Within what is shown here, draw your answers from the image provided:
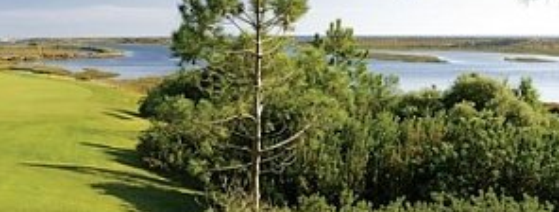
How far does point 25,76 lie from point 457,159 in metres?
33.0

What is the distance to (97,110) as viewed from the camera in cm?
2390

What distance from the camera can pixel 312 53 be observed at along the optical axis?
12.8 m

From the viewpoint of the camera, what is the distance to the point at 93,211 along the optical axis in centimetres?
1105

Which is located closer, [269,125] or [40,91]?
[269,125]

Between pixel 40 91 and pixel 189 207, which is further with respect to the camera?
pixel 40 91

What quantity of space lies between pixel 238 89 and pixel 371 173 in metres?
3.40

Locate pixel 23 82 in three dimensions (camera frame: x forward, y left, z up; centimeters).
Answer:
(3412, 1353, 124)

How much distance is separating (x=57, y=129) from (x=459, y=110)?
34.4 ft

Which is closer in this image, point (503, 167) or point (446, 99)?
point (503, 167)

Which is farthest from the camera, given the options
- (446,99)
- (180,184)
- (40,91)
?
(40,91)

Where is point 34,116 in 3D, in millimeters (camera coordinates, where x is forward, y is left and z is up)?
(21013, 7920, -334)

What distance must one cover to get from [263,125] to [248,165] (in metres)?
2.49

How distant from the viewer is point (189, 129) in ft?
41.0

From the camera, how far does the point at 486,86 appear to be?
1915cm

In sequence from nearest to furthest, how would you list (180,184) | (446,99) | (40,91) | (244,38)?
(244,38) → (180,184) → (446,99) → (40,91)

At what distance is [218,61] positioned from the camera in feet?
38.7

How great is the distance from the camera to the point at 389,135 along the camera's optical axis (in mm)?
13614

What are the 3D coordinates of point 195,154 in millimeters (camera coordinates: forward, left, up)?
(15028, 1923, -1074)

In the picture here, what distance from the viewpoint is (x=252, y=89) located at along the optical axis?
448 inches

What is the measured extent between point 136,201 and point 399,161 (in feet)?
16.9

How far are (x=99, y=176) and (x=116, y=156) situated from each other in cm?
258

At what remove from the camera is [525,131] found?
42.7 feet
